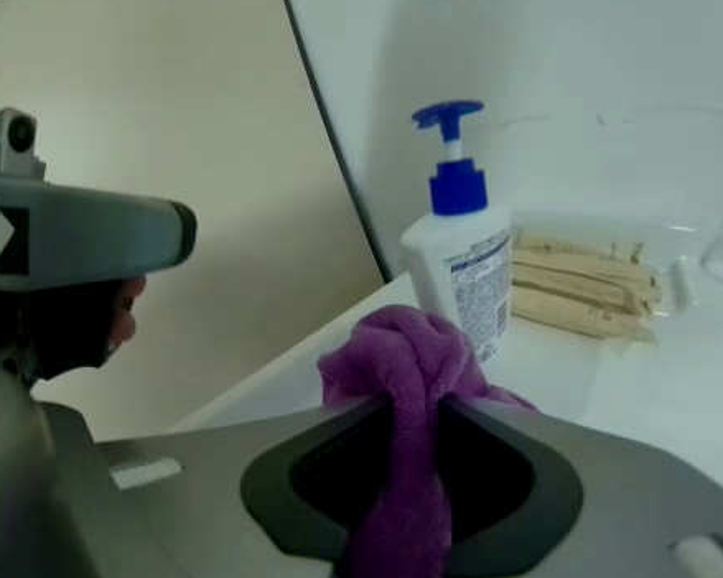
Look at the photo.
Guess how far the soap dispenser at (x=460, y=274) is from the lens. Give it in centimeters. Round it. 12 centimeters
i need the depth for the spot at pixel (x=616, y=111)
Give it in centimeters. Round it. 14 centimeters
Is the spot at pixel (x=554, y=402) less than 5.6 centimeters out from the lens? No
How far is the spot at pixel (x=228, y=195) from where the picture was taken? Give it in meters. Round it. 0.49 meters
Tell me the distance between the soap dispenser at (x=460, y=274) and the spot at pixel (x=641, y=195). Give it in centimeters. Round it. 29 centimeters
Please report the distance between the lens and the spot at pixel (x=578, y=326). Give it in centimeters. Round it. 15 centimeters
